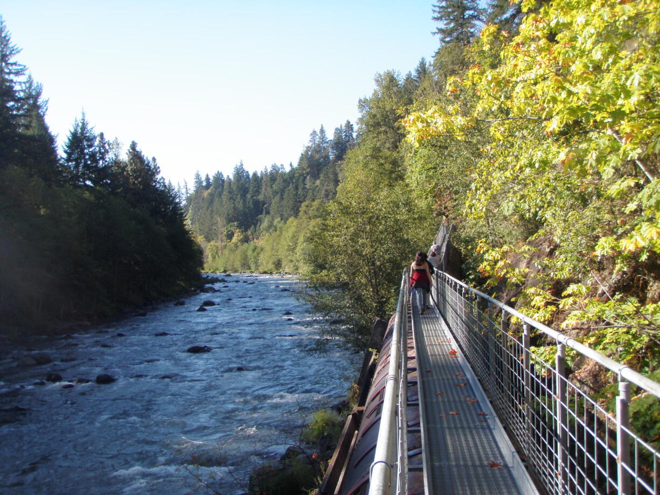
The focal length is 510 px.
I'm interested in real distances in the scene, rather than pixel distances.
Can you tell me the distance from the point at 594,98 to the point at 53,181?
144 ft

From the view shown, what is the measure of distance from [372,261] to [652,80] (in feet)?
53.7

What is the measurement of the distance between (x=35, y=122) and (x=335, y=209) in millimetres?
50358

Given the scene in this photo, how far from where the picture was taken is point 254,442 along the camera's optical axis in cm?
1294

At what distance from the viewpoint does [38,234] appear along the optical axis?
101 ft

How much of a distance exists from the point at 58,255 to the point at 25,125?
13.6 metres

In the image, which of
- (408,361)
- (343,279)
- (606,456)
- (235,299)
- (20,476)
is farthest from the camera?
(235,299)

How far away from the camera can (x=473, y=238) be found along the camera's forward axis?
21.6m

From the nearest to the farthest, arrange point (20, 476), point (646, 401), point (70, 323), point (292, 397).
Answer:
1. point (646, 401)
2. point (20, 476)
3. point (292, 397)
4. point (70, 323)

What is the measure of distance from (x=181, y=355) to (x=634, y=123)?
20.9 m

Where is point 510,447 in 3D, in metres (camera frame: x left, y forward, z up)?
(-1.67, 4.68, -1.86)

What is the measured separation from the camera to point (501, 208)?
36.9 ft

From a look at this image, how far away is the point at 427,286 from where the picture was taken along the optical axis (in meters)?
13.0

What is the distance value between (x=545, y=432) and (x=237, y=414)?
9.77m

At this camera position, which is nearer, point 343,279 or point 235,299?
point 343,279

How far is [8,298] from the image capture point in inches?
1145

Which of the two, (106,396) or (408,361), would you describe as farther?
(106,396)

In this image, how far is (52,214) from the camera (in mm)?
32844

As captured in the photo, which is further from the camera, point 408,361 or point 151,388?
point 151,388

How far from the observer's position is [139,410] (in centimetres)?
1560

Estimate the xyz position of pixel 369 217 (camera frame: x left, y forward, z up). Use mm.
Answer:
(-1672, 21359, 1263)

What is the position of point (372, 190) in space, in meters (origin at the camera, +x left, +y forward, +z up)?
(-2.33, 27.92, 3.17)

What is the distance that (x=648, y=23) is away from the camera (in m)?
5.44
